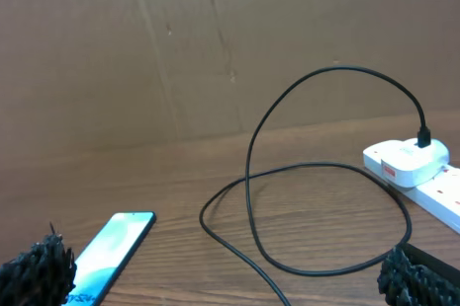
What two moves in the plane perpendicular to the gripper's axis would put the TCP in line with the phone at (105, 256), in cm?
left by 16.8 cm / down by 23.3 cm
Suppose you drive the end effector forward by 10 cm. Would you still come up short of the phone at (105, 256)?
yes
